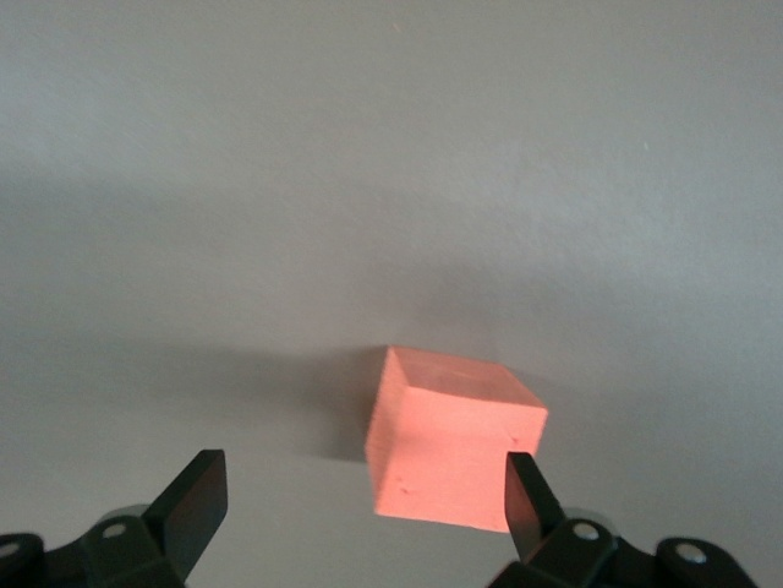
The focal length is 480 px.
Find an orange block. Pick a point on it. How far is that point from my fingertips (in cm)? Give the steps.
Where the fingertips would meet: pixel (365, 478), depth ≈ 16.4 cm
Orange block: pixel (449, 415), depth ≈ 19.1 cm
Forward = object depth − fingertip depth = 19.1 − 16.4 = 2.7 cm
Right of the fingertips ≈ 3.2 cm
Down from the fingertips ≈ -1.5 cm
Total distance = √(forward² + right² + down²) = √(2.7² + 3.2² + (-1.5)²) = 4.4 cm
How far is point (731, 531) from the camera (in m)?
0.29
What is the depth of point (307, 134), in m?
0.22
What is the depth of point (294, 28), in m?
0.21
